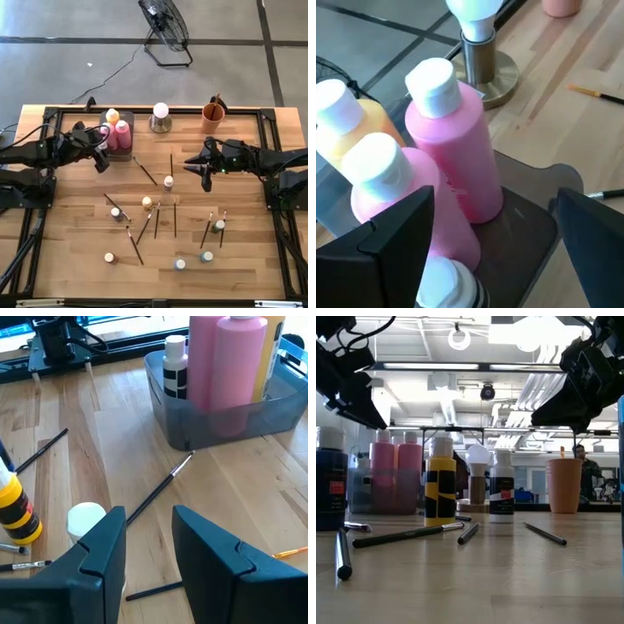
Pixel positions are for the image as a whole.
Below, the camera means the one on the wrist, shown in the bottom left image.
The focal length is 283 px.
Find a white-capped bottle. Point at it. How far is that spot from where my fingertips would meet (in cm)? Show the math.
Where the fingertips would meet: pixel (154, 515), depth ≈ 10.9 cm
White-capped bottle: pixel (86, 519), depth ≈ 18.0 cm
Ahead = object depth − fingertip depth = 18.0 − 10.9 = 7.1 cm
Right of the fingertips ≈ -3.6 cm
Down from the fingertips ≈ 1.5 cm
Distance = √(ahead² + right² + down²) = √(7.1² + (-3.6)² + 1.5²) = 8.1 cm
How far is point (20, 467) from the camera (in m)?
0.371
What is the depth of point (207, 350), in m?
0.318
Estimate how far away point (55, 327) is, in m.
0.527
